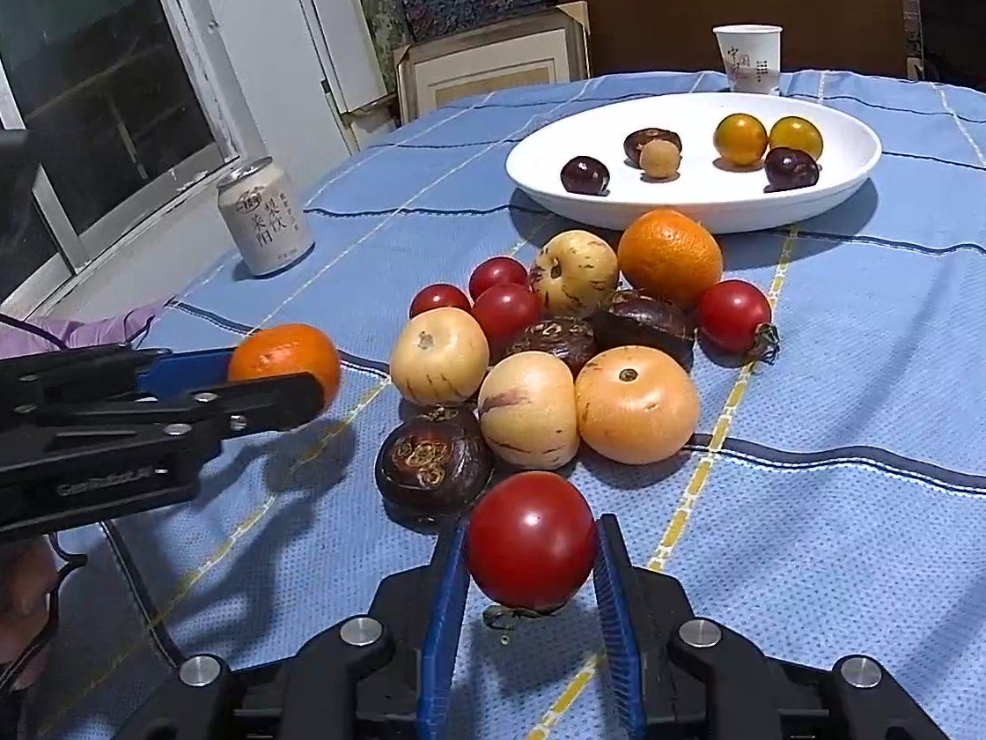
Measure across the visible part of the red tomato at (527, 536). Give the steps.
Physical size ≈ 3.2 cm
Edges: (508, 477), (553, 613)
Size in the image = √((553 − 508)² + (613 − 477)²) = 143 px
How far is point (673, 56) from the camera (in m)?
1.16
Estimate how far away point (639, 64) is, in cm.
121.6
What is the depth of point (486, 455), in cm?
18.4
